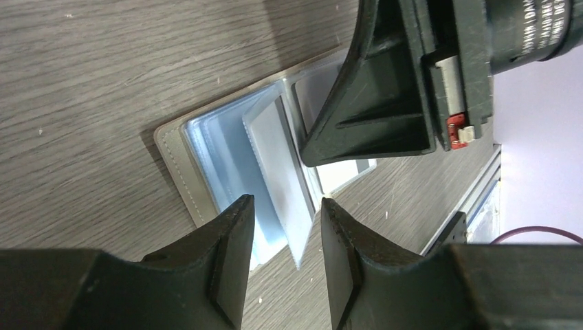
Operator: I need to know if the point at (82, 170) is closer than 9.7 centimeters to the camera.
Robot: Nope.
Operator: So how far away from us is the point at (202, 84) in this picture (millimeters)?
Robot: 152 millimeters.
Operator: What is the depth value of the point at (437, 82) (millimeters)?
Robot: 132 millimeters.
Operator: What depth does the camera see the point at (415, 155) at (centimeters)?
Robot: 16.4 centimeters.
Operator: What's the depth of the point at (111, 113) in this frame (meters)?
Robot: 0.126 meters.
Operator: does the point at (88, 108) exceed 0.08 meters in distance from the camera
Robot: Yep.
